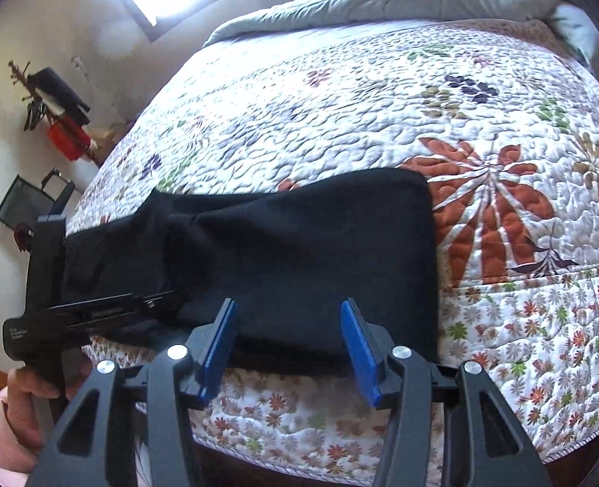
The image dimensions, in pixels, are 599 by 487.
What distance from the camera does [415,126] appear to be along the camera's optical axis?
235 millimetres

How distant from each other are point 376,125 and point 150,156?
1.625 ft

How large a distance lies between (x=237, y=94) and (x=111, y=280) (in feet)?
1.558

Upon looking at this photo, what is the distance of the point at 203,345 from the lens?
8.2 centimetres

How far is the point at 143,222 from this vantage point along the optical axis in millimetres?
308

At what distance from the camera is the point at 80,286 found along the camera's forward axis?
12.50 inches

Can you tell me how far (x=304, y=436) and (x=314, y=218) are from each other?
17.0 cm

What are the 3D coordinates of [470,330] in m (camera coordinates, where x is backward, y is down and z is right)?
(-0.140, 0.061, 0.121)

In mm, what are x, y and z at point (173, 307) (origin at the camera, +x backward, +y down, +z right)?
(-217, 62, -121)

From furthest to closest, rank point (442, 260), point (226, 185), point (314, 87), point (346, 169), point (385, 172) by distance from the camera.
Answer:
point (314, 87)
point (226, 185)
point (346, 169)
point (385, 172)
point (442, 260)

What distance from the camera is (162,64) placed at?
5.182ft

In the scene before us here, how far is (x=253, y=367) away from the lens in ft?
0.591

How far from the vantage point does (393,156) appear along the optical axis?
22.5 cm

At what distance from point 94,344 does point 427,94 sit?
58.2 cm

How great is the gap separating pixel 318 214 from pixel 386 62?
35.7 centimetres

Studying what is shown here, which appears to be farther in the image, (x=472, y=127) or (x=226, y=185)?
(x=226, y=185)

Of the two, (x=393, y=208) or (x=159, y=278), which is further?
(x=159, y=278)

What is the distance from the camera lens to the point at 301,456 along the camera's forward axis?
0.440 ft

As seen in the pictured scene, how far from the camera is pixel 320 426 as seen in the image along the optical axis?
0.465 ft

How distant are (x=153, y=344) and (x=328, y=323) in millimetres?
188

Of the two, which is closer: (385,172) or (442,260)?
(442,260)

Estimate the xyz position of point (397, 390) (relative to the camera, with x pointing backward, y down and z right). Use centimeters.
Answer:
(-6.2, 4.4, 3.0)

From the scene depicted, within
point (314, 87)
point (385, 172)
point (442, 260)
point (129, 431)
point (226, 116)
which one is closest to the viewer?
point (129, 431)
